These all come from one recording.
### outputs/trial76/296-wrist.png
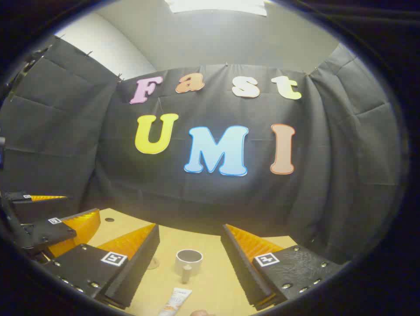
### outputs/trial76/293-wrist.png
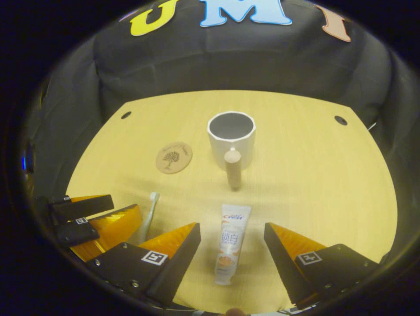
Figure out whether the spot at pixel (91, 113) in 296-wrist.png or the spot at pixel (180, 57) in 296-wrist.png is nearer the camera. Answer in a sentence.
For the spot at pixel (180, 57) in 296-wrist.png versus the spot at pixel (91, 113) in 296-wrist.png, closer to the camera is the spot at pixel (91, 113) in 296-wrist.png.
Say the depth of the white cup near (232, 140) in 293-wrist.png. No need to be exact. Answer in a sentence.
The depth of the white cup near (232, 140) in 293-wrist.png is 190 mm.
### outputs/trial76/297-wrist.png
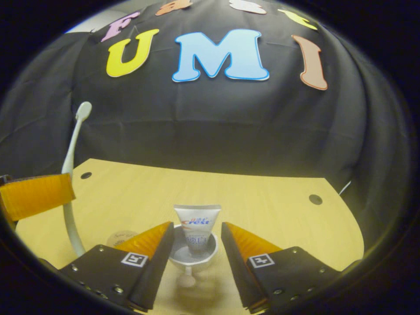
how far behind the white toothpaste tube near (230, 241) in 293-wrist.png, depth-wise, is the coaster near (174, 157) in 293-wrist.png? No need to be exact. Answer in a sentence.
Depth-wise, the coaster near (174, 157) in 293-wrist.png exceeds the white toothpaste tube near (230, 241) in 293-wrist.png by 151 mm.
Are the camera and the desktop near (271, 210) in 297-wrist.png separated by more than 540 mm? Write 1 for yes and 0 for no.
0
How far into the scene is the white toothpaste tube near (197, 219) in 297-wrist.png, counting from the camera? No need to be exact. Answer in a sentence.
The distance between the lens and the white toothpaste tube near (197, 219) in 297-wrist.png is 126 mm.
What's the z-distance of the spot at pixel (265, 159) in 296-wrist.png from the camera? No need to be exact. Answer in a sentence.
The distance from the camera to the spot at pixel (265, 159) in 296-wrist.png is 710 mm.
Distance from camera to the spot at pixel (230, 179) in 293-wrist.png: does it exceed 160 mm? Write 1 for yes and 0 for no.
1
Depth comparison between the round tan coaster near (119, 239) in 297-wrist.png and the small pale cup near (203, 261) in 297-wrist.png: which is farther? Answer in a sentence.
Of the round tan coaster near (119, 239) in 297-wrist.png and the small pale cup near (203, 261) in 297-wrist.png, the more remote from the camera is the round tan coaster.
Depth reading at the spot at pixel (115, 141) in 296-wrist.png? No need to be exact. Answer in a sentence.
The spot at pixel (115, 141) in 296-wrist.png appears at a camera distance of 874 mm.
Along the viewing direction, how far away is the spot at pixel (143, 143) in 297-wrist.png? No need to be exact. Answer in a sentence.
The image puts the spot at pixel (143, 143) in 297-wrist.png at a depth of 555 mm.
